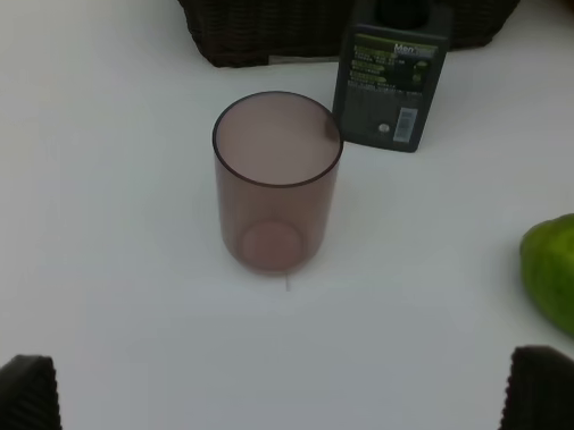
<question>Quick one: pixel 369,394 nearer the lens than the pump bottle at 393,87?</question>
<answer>yes</answer>
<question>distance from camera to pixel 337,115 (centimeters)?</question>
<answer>47 cm</answer>
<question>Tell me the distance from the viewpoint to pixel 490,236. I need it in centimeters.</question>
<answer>45 cm</answer>
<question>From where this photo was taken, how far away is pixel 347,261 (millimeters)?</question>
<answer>431 mm</answer>
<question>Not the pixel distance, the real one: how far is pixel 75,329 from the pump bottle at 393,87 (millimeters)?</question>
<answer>243 mm</answer>
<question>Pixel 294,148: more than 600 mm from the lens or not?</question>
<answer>no</answer>
